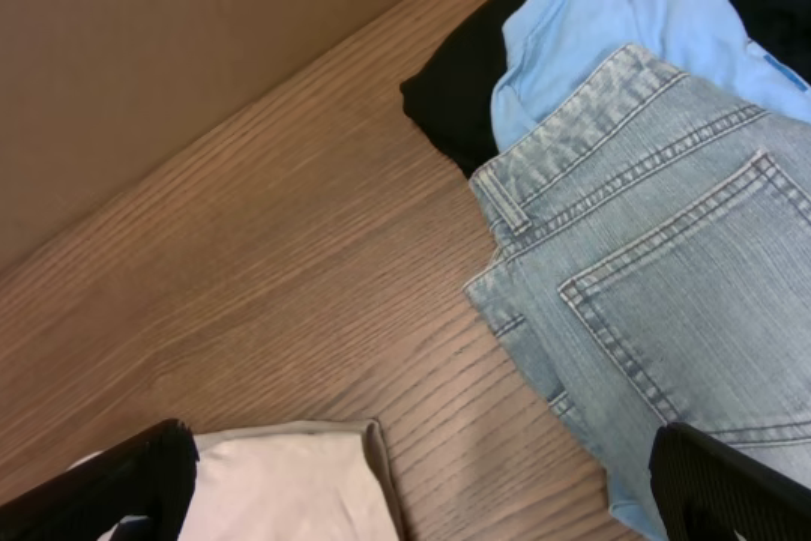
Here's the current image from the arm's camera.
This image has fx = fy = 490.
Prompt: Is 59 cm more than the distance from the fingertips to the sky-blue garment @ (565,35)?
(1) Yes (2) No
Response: 1

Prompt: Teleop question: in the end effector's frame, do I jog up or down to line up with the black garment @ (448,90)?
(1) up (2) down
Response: 1

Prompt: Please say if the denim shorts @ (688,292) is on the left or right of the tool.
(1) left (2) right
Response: 2

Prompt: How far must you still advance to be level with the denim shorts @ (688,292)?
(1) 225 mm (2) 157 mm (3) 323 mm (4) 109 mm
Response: 2

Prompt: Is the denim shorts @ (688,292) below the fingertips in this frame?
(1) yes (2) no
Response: 2

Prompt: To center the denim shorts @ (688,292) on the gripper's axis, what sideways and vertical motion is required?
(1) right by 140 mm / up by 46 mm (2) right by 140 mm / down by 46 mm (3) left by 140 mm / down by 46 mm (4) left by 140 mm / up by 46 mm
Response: 2

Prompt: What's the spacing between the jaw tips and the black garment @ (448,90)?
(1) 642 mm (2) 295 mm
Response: 2

